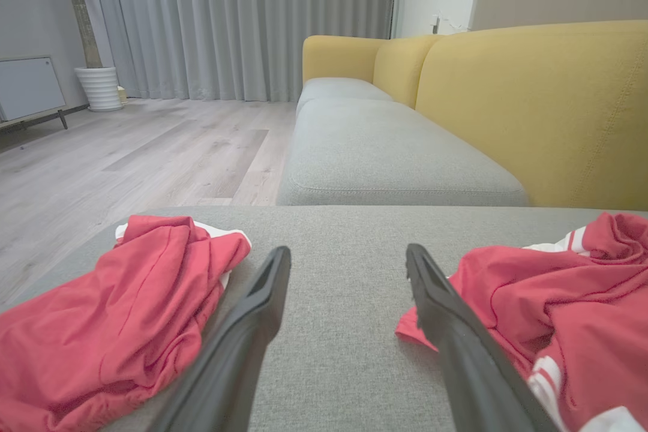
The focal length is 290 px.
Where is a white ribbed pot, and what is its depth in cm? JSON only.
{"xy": [100, 87], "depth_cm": 257.5}
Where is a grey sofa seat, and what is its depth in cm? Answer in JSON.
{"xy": [382, 156], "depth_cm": 67.8}
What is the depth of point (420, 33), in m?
2.285
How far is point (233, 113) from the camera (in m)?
2.786
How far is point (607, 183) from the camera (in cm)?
57.8
